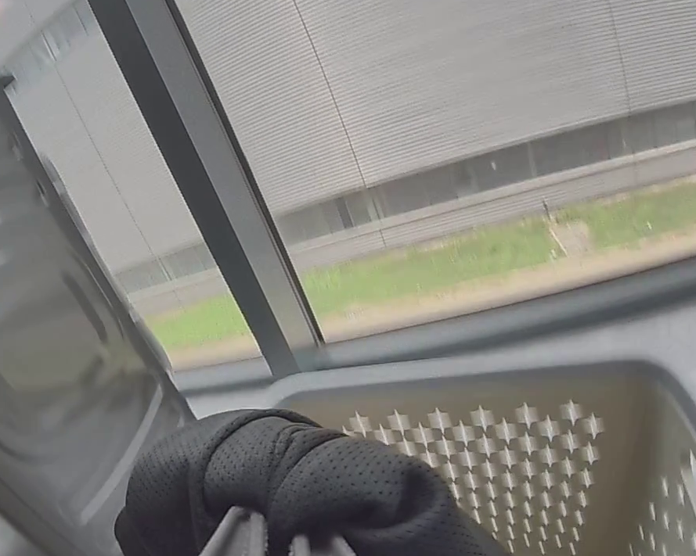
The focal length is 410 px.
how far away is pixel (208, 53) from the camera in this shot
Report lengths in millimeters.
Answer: approx. 674mm
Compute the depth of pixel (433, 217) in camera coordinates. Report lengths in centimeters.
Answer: approx. 82.1cm
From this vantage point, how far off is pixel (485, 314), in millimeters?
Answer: approx. 885mm
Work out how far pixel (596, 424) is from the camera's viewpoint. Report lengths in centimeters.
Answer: approx. 33.7cm
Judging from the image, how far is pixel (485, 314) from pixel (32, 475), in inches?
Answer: approx. 34.3in
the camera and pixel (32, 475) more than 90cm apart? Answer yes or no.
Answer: no
